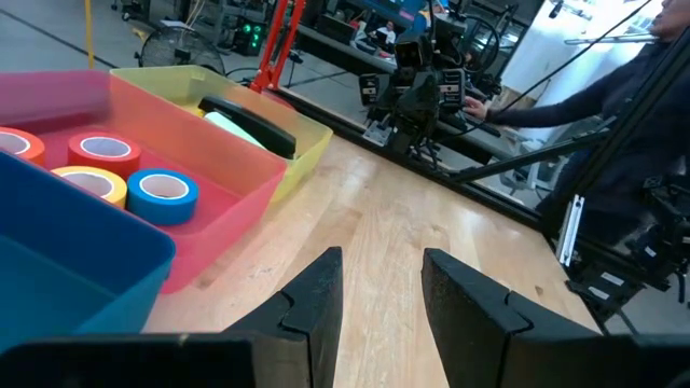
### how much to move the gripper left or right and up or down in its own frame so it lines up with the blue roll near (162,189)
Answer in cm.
left by 19.5; down by 5.4

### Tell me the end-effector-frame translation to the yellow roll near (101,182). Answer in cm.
left by 23.0; down by 3.7; forward by 19.7

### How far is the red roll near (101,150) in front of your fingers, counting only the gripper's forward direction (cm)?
25.2

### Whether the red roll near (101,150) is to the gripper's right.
No

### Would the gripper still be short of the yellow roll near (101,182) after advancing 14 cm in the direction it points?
Yes

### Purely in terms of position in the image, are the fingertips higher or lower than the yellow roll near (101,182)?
Lower

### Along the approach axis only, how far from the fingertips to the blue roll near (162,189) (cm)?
23.0

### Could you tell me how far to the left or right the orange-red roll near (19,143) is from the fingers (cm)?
left by 30.5

